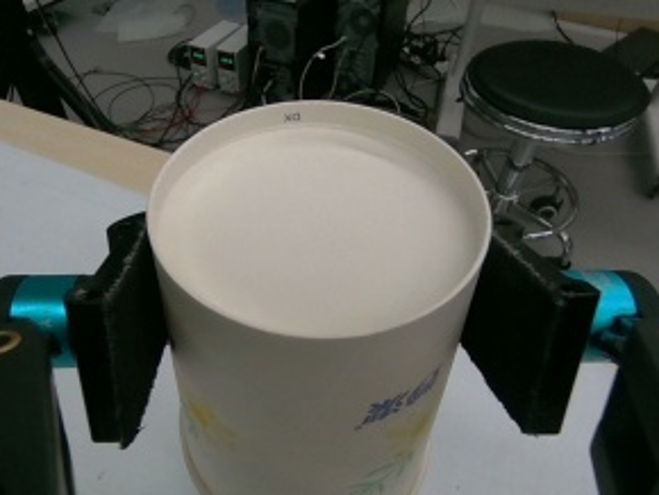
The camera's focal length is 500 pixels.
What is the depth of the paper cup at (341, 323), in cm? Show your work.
True size ~ 5.1 cm
Edges: (169, 323), (462, 323)
Size in the image = 462 - 169 = 293 px
Depth = focal length * true size / size in the image = 500 * 5.1 / 293 = 8.7 cm
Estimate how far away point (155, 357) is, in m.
0.095
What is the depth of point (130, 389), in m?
0.084
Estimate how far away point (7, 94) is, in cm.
143.4
